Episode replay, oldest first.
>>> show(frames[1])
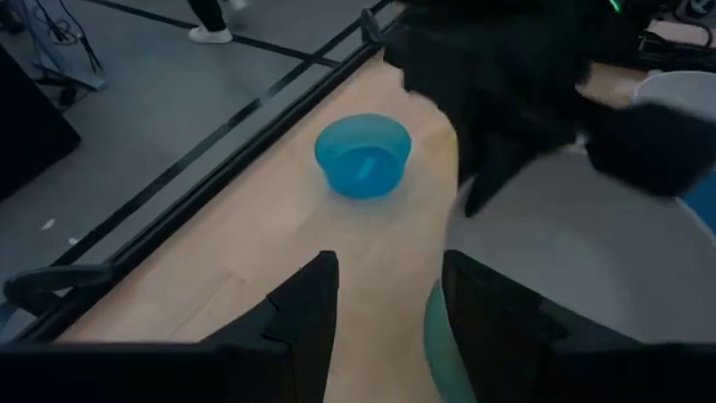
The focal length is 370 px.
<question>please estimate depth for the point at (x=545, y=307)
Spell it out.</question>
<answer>Seven centimetres</answer>
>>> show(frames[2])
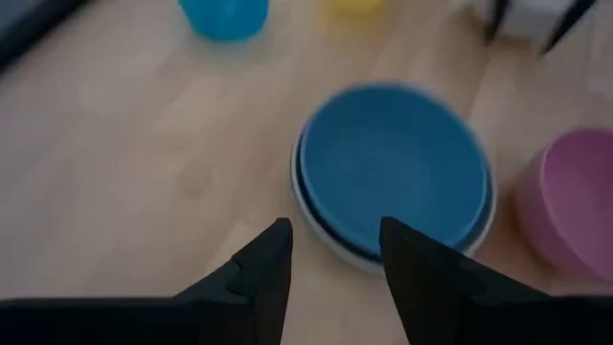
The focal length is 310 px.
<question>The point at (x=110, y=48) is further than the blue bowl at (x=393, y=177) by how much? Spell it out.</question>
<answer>Five centimetres</answer>
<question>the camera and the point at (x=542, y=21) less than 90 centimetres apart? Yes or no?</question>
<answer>Yes</answer>
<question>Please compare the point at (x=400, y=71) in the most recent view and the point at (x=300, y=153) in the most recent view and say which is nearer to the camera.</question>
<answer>The point at (x=300, y=153) in the most recent view</answer>
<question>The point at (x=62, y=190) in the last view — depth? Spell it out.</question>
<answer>Twenty-nine centimetres</answer>
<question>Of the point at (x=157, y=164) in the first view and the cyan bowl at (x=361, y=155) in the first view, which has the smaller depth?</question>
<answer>The cyan bowl at (x=361, y=155) in the first view</answer>
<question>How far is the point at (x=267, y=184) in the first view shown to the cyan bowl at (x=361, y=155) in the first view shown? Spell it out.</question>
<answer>Thirteen centimetres</answer>
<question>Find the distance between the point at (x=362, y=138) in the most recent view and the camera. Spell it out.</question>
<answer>Thirty centimetres</answer>
